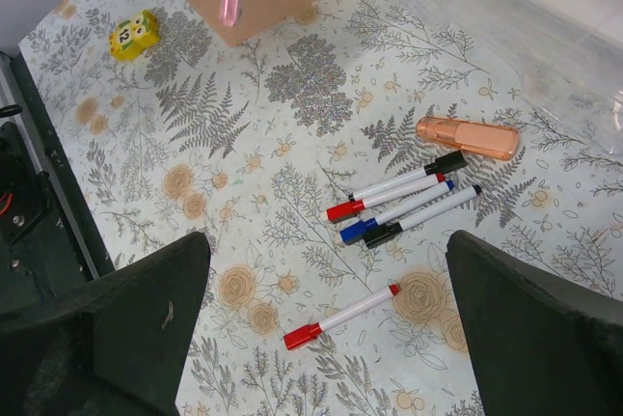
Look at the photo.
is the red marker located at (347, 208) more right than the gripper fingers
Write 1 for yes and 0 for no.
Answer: 1
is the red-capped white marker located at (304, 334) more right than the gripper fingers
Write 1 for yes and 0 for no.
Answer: 0
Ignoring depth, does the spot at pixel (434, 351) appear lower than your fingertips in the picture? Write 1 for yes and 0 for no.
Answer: 1.
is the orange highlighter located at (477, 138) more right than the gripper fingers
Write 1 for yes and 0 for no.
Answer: 1
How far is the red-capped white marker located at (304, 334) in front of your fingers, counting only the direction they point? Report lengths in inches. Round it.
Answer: About 2 in.
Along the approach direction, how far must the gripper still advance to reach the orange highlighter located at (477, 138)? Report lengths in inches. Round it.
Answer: About 7 in.
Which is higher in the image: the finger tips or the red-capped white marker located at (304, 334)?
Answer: The finger tips.
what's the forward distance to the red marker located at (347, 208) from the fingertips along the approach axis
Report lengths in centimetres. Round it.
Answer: About 14 cm.
